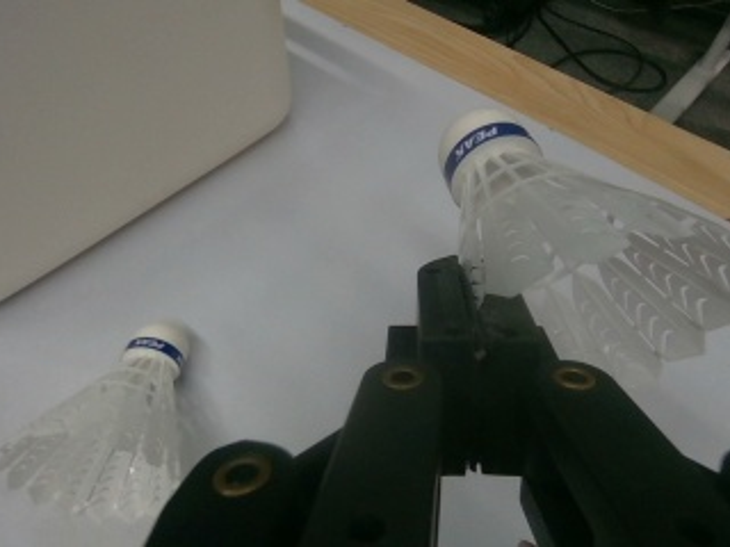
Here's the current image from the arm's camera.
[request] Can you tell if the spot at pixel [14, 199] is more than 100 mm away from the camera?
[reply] Yes.
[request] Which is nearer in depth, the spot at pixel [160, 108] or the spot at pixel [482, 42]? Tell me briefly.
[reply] The spot at pixel [160, 108], I think.
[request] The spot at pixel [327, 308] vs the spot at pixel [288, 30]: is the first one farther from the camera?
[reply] No.
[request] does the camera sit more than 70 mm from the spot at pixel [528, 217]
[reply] Yes.
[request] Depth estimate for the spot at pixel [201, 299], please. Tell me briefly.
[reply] 273 mm or so.
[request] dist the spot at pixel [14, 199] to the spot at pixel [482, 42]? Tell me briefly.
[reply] Just about 376 mm.
